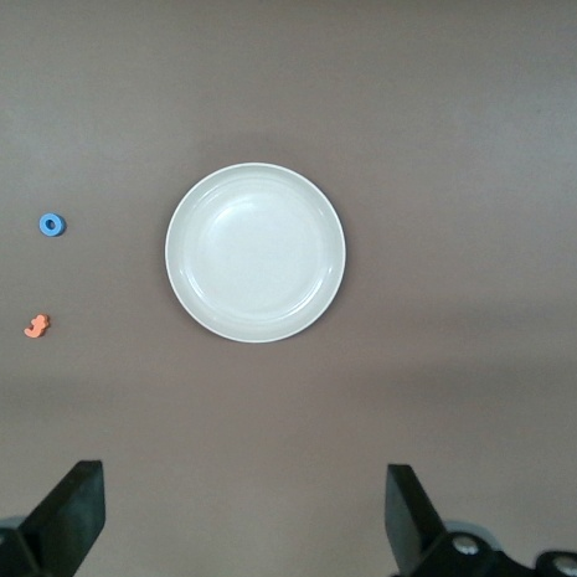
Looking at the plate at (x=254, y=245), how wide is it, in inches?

7.8

